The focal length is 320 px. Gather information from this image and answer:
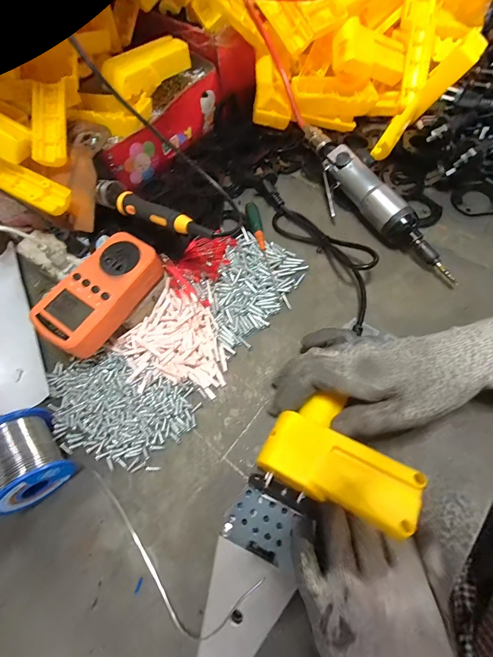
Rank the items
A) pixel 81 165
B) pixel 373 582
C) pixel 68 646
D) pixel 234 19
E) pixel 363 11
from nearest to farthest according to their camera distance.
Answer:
1. pixel 373 582
2. pixel 68 646
3. pixel 81 165
4. pixel 234 19
5. pixel 363 11

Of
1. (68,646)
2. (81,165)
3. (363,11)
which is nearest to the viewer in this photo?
(68,646)

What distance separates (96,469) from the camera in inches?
11.77

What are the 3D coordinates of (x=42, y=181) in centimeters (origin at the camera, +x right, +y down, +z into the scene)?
(-21.7, -15.5, 33.9)

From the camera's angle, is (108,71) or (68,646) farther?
(108,71)

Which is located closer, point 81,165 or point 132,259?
point 132,259

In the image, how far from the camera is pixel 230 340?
343 millimetres

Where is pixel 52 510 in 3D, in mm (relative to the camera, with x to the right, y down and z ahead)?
(-177, 166, 291)

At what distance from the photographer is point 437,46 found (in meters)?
0.435

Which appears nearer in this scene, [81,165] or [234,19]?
[81,165]

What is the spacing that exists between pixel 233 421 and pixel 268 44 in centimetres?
47.2

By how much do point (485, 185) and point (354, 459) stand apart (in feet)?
1.323

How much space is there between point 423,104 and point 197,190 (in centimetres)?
32.0

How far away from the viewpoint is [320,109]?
43.7cm

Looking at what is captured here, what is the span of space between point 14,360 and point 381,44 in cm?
61.6

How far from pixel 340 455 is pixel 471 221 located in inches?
13.46

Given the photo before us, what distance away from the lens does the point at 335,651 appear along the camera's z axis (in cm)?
19.7

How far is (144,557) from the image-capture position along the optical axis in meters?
0.268

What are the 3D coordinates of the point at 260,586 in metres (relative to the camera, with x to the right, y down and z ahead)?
(0.010, 0.193, 0.240)

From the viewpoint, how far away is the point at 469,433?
289 mm

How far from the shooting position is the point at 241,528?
0.247 metres

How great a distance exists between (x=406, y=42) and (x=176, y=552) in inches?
26.36

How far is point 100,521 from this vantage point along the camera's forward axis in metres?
0.281
